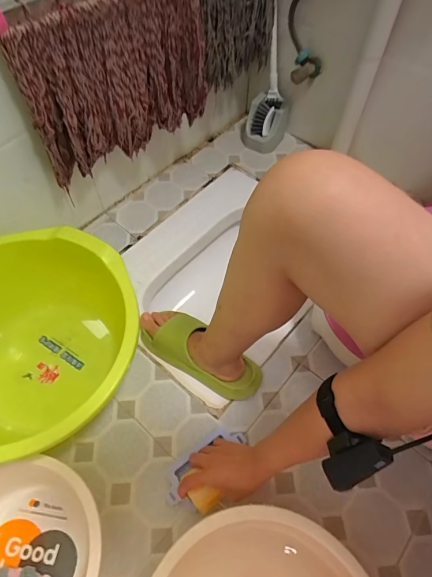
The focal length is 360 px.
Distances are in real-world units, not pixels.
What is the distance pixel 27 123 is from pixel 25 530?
27.00 inches

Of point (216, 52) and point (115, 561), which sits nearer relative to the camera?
point (115, 561)

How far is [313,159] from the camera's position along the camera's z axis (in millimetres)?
329

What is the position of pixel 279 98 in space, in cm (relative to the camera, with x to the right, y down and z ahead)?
(17.4, -52.3, 101.0)

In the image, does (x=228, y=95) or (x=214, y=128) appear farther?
(x=214, y=128)

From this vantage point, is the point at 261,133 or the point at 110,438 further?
the point at 261,133

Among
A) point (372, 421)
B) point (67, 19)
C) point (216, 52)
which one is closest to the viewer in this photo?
point (372, 421)

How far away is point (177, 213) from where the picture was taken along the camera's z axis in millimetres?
938

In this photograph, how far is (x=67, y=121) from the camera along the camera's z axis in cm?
65.8

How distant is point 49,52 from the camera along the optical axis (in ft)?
1.848

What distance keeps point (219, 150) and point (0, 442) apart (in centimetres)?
88.3

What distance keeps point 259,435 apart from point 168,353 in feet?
0.753

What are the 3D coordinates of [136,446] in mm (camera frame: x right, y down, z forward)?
(-145, 286, 659)

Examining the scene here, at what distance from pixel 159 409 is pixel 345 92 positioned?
2.881 ft

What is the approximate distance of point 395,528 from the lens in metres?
0.595

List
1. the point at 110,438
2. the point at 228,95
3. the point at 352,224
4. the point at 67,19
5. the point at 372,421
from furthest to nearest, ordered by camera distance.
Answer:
the point at 228,95
the point at 110,438
the point at 67,19
the point at 372,421
the point at 352,224

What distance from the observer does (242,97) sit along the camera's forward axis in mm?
1041

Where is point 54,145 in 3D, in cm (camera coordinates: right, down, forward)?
(-30.3, -26.8, 67.8)

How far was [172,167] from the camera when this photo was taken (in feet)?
3.332

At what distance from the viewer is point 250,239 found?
0.388 metres

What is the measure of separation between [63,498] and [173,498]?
188mm

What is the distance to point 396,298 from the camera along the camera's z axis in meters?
0.345

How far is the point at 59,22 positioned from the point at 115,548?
2.673ft
